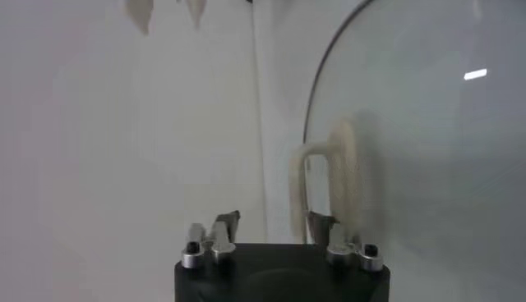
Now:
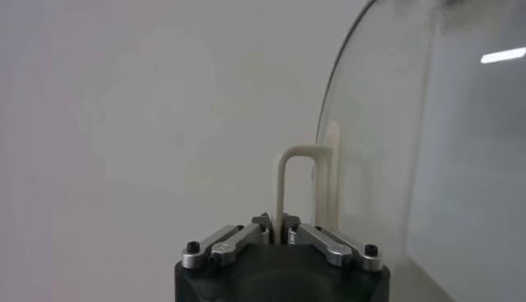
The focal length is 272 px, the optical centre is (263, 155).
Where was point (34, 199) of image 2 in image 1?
out of view
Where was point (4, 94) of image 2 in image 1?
out of view
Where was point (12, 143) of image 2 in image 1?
out of view
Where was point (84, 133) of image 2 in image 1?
out of view
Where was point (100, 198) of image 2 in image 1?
out of view
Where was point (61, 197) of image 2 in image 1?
out of view
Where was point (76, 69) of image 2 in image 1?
out of view
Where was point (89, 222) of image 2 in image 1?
out of view
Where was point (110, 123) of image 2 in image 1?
out of view
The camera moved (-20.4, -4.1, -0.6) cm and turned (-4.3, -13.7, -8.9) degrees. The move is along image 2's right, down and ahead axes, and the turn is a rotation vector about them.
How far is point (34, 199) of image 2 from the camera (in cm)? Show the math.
Match in image 1: out of view, so can't triangulate
Estimated depth ~ 58.7 cm
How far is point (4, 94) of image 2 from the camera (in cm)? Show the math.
Match in image 1: out of view, so can't triangulate
Estimated depth ~ 58.9 cm
